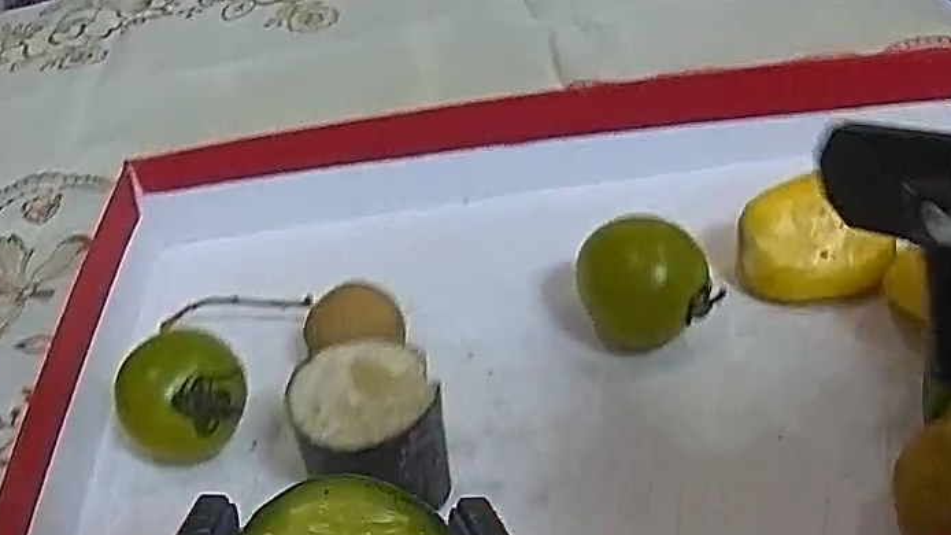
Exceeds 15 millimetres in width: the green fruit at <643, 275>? Yes.
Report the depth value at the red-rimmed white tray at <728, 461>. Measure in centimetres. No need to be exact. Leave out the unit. 23
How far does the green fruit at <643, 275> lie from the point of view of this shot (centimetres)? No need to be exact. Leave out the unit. 25
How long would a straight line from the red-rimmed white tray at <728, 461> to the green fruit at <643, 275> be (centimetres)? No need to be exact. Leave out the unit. 5
